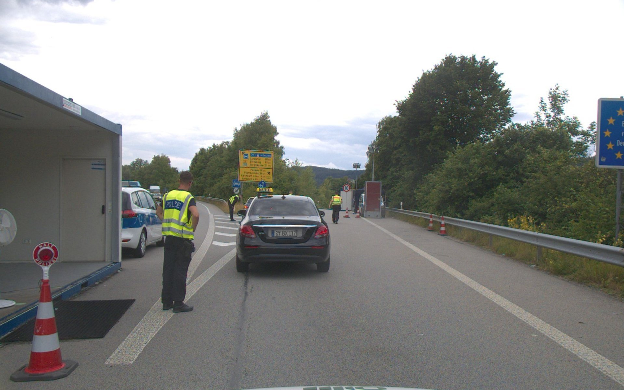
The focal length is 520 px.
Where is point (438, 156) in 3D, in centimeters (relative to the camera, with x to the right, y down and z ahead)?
(906, -253, 3923)

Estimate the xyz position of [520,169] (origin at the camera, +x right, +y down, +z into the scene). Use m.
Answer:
(8.55, -0.91, 22.11)

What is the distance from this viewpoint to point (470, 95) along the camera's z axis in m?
39.0

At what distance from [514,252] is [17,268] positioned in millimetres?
11708

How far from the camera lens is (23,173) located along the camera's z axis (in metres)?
10.4

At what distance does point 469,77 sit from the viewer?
40.3 meters

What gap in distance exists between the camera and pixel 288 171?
62.8 m

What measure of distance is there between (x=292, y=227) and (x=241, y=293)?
1787mm

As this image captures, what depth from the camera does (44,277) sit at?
10343 mm

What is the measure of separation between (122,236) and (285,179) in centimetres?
4860

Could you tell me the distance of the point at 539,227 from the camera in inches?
586

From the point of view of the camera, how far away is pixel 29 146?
10380mm

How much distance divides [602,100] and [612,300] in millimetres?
5539

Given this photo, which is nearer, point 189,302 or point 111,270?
point 189,302

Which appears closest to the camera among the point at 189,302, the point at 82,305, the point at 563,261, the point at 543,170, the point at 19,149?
the point at 82,305

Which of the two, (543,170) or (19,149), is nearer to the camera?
(19,149)

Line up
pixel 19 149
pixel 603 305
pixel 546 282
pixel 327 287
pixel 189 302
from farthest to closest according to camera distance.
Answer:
pixel 19 149 > pixel 546 282 > pixel 327 287 > pixel 603 305 > pixel 189 302

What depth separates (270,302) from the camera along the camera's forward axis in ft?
24.6

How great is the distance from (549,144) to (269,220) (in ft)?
57.7

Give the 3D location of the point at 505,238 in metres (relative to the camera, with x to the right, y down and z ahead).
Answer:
(5.99, 1.40, 16.71)

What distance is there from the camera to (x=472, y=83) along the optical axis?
43389 millimetres

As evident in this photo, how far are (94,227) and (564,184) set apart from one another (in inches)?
593

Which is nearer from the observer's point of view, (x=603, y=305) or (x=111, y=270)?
(x=603, y=305)
